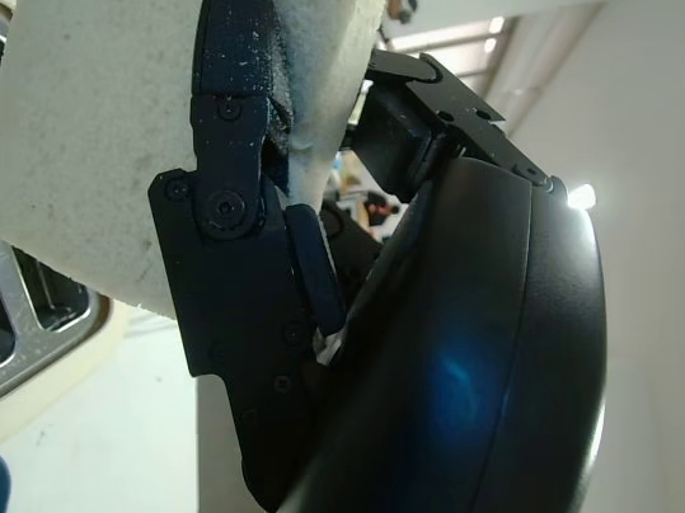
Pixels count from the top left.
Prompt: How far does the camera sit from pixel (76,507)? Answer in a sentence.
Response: It's roughly 342 mm from the lens.

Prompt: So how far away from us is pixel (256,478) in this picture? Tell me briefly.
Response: Depth: 68 mm.

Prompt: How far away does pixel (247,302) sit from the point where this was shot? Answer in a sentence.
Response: It's about 70 mm away.

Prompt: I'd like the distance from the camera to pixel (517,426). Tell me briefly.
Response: Depth: 54 mm.

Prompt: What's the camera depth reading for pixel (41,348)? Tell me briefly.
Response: About 159 mm from the camera.

